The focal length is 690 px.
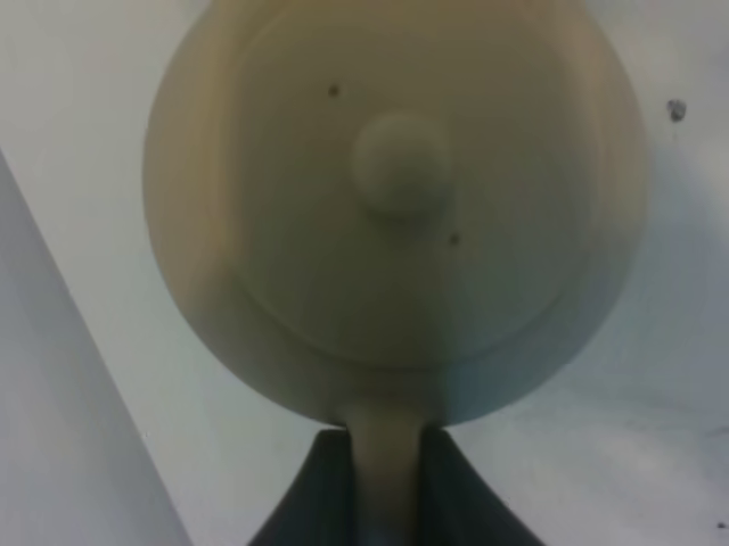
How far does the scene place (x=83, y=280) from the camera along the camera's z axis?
384 mm

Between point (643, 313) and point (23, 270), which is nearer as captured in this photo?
point (643, 313)

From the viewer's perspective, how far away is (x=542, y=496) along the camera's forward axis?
10.52 inches

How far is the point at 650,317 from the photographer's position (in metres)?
0.211

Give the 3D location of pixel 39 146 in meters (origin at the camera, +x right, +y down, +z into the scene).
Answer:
(-0.163, -0.062, 0.352)

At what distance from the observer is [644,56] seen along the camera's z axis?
0.590ft

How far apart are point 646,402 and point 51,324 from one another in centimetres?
34.3

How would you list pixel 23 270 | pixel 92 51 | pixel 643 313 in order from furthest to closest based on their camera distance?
pixel 23 270
pixel 92 51
pixel 643 313

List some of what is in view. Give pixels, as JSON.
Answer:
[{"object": "brown teapot", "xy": [393, 217]}]

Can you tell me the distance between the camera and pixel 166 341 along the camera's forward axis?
1.200ft

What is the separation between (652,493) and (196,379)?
22.5 centimetres

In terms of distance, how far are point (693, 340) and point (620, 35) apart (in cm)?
9.1

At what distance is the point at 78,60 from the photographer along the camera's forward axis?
30.5cm

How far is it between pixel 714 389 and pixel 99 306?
0.308 metres

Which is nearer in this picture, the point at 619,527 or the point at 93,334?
the point at 619,527

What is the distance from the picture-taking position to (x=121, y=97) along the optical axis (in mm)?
300

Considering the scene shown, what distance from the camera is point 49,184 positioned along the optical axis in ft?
1.190

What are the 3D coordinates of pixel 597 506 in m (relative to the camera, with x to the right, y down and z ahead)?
(0.085, 0.087, 0.254)
